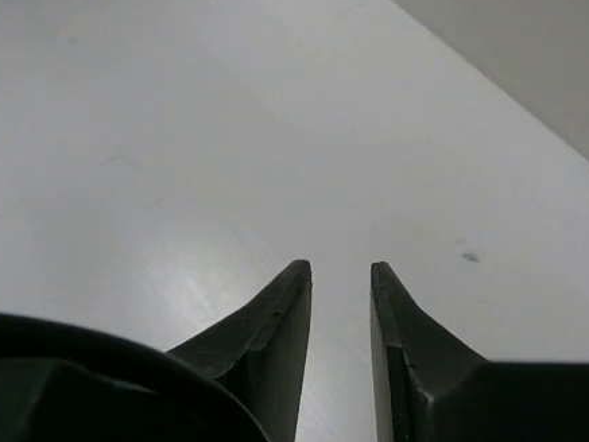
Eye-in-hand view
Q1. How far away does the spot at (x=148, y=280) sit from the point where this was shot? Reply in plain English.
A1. The spot at (x=148, y=280) is at a depth of 0.43 m.

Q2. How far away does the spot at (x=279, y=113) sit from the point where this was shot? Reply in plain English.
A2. The spot at (x=279, y=113) is at a depth of 0.49 m.

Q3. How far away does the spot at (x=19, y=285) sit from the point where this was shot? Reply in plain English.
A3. The spot at (x=19, y=285) is at a depth of 0.44 m.

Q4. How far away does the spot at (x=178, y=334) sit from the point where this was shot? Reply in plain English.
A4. The spot at (x=178, y=334) is at a depth of 0.41 m.

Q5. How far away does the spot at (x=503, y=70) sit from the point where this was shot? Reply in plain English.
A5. The spot at (x=503, y=70) is at a depth of 0.46 m.

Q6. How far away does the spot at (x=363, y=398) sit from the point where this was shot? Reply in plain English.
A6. The spot at (x=363, y=398) is at a depth of 0.38 m.

